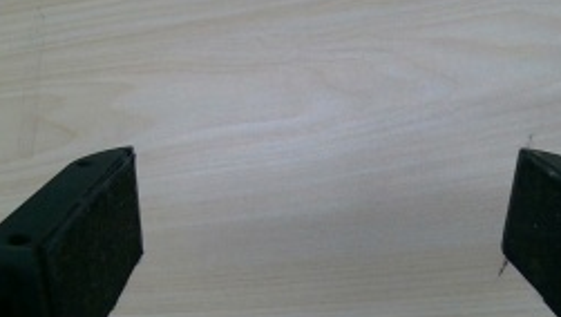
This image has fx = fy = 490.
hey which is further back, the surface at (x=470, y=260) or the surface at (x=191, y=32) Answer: The surface at (x=191, y=32).
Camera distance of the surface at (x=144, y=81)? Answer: 9.8 in.
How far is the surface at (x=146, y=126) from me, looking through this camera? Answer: 9.4 in.
